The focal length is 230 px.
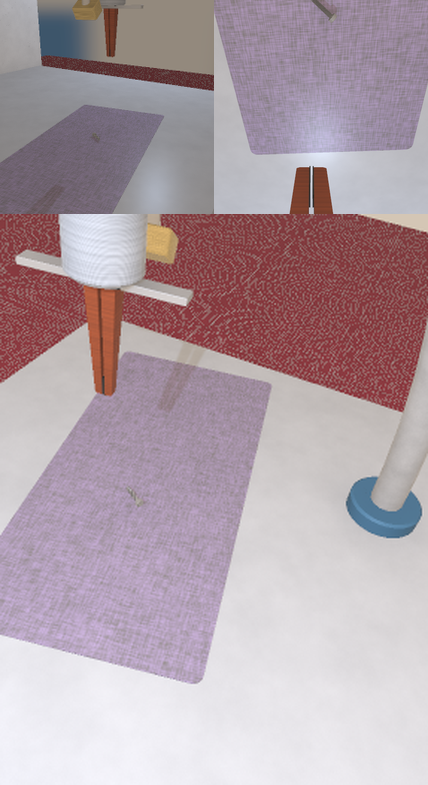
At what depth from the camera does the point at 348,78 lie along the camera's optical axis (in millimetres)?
289

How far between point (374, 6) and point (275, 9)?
0.344 ft

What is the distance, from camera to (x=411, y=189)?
408mm

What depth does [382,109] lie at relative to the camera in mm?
315

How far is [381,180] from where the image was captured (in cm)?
39.4

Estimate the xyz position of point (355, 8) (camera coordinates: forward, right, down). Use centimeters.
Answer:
(24.6, 3.6, -10.4)

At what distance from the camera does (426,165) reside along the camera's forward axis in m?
0.38

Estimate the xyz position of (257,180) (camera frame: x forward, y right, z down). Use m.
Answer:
(0.388, -0.107, 0.125)

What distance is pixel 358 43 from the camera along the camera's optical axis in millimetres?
266

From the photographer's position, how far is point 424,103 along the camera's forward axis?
1.026 ft

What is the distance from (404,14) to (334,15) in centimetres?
7.6

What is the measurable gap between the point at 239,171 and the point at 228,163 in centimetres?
2.4

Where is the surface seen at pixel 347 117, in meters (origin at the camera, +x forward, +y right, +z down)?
(0.321, 0.037, 0.014)

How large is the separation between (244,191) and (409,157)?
0.28 m

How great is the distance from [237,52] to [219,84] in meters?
0.05

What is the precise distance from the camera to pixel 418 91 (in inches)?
11.89

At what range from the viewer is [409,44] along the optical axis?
10.58 inches

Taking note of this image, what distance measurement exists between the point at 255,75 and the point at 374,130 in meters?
0.18
